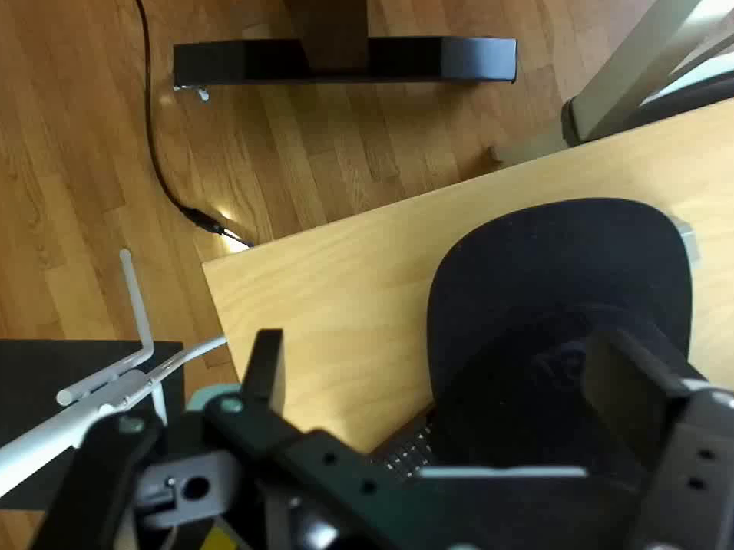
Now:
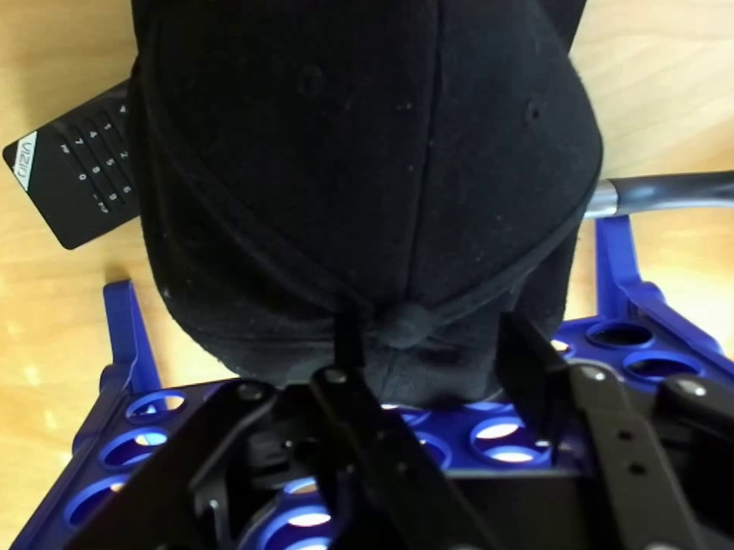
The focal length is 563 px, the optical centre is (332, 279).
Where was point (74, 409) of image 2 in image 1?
out of view
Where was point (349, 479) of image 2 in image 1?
on the gripper
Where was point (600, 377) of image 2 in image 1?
on the gripper
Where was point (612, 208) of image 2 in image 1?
out of view
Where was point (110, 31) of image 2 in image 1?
[391, 385]
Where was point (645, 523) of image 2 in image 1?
on the gripper
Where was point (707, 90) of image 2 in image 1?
out of view
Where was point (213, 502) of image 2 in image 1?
on the gripper
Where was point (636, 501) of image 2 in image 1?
on the gripper
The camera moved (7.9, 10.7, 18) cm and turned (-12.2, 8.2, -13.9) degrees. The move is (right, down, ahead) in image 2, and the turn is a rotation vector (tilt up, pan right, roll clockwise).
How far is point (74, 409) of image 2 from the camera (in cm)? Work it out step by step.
Match in image 1: out of view, so can't triangulate
Estimated depth: about 32.9 cm
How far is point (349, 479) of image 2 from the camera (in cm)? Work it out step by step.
Match in image 1: it moves with the camera, so can't triangulate
Estimated depth: about 8.8 cm
